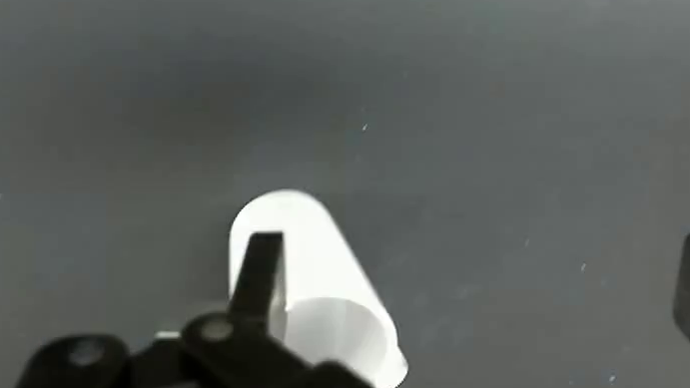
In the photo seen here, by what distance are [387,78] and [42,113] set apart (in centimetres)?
20.6

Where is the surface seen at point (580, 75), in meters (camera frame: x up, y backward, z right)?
(0.080, -0.488, 0.158)

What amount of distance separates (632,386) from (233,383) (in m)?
0.605

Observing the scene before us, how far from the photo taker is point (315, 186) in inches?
18.95

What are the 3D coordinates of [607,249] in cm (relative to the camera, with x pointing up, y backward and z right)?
(-4.2, -55.9, 20.0)

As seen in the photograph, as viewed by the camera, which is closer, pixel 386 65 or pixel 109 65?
pixel 109 65

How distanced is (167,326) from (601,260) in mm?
326

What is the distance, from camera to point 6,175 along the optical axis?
1.432 feet

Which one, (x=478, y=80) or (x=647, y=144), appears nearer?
(x=478, y=80)

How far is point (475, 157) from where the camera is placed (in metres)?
0.498

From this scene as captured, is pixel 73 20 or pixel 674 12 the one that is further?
pixel 674 12

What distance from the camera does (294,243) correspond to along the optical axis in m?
0.421

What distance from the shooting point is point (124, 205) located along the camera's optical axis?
461 mm

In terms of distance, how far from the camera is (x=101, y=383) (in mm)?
102

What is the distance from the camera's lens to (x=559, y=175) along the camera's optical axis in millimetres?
519

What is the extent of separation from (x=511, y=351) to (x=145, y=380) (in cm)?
50.8

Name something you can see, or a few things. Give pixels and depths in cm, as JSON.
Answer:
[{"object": "table", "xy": [555, 111], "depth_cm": 49.6}, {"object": "cup", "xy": [325, 263], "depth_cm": 40.5}]

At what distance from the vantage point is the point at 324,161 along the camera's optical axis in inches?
18.67
